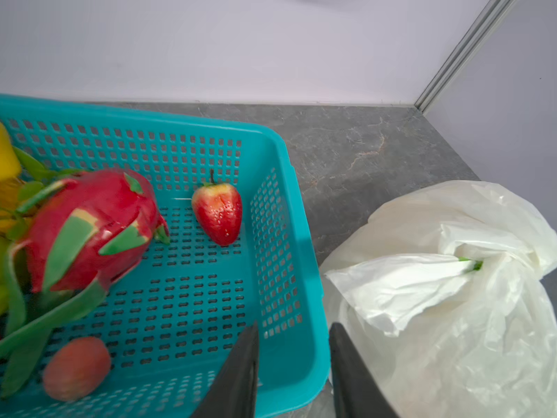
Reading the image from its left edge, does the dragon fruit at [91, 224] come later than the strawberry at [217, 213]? No
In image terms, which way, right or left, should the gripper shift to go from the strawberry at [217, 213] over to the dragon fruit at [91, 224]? Left
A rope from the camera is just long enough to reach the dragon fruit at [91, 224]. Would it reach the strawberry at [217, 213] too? No
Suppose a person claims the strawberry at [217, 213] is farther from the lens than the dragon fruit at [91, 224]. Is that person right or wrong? Right
